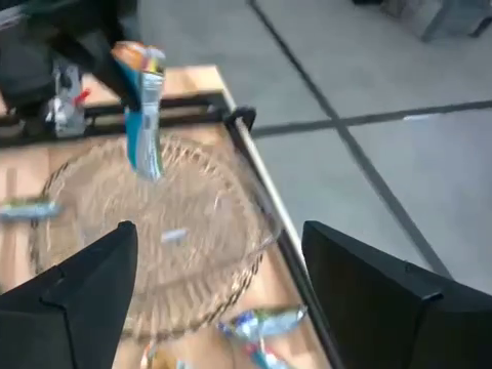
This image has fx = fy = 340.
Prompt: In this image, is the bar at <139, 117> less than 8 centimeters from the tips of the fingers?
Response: No

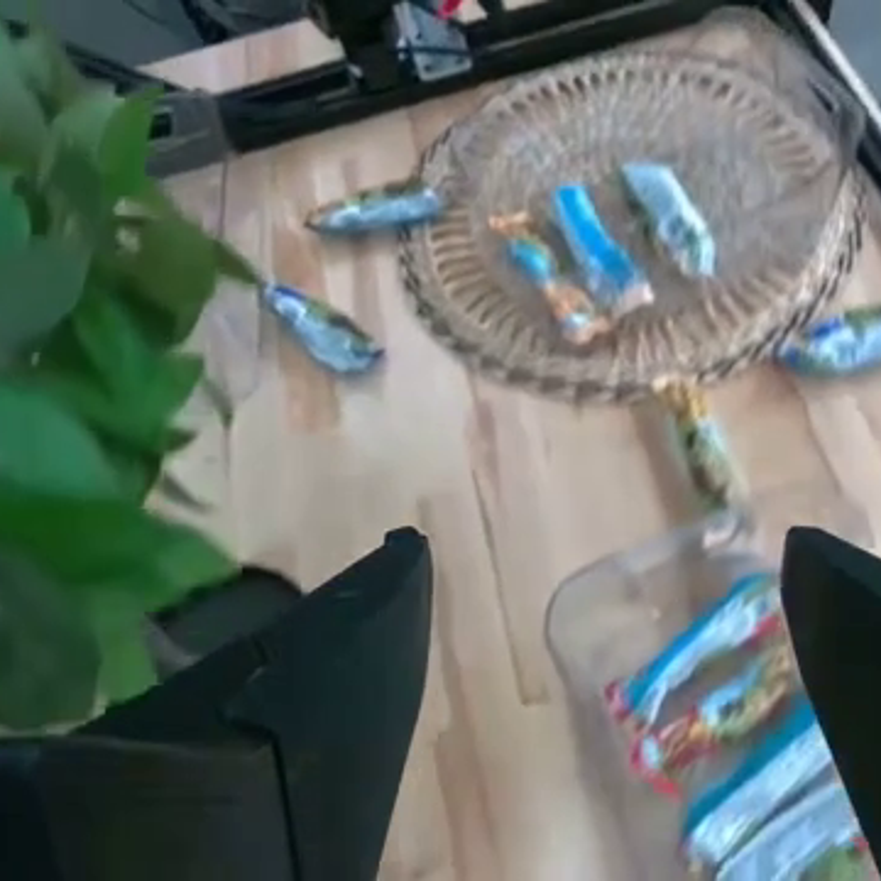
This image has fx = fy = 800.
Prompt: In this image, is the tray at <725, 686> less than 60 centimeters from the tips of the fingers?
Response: Yes

